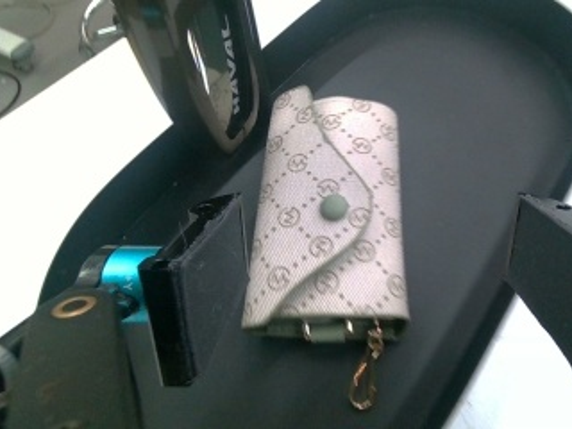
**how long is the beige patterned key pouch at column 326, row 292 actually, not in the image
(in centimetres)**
About 10.2 centimetres.

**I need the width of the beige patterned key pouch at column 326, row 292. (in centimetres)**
About 5.6 centimetres.

